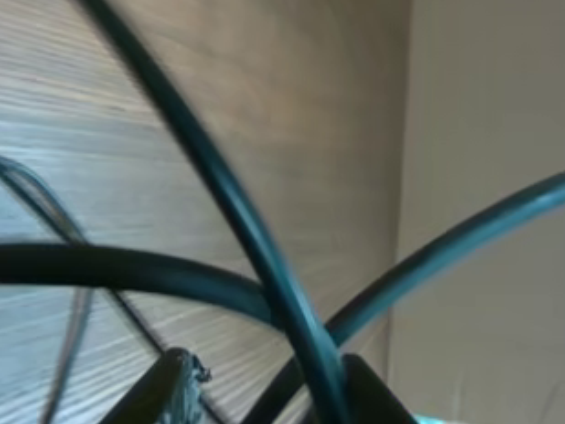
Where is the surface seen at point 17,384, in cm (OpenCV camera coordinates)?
(-11.6, 7.5, 26.3)

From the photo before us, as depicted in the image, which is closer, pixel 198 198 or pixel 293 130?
pixel 198 198

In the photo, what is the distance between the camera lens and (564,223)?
2.597ft

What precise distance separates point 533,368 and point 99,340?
685mm

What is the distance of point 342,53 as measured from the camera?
0.61 metres

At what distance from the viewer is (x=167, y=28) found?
0.34 m

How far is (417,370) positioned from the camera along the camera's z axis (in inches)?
34.94

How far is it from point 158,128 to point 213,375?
18.5 cm

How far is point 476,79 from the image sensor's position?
831mm

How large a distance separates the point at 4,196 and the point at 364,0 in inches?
20.57

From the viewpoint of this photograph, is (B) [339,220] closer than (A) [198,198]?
No

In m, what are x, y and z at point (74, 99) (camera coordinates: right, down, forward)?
(-0.099, -0.054, 0.277)

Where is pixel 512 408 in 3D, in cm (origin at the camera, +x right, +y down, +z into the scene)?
(31.6, 26.8, 83.7)

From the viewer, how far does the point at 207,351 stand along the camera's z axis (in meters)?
0.41

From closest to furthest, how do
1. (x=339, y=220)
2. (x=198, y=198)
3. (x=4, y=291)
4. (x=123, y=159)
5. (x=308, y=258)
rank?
(x=4, y=291), (x=123, y=159), (x=198, y=198), (x=308, y=258), (x=339, y=220)

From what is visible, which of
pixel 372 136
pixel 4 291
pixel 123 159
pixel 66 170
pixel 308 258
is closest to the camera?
pixel 4 291

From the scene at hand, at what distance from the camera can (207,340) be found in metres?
0.41

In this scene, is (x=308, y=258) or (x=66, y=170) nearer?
(x=66, y=170)

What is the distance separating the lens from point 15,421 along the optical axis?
0.26 meters

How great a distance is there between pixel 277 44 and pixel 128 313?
0.25 meters

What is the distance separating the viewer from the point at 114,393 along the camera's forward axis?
326 millimetres

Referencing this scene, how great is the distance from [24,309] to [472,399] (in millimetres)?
740

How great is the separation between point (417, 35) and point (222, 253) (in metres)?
0.58
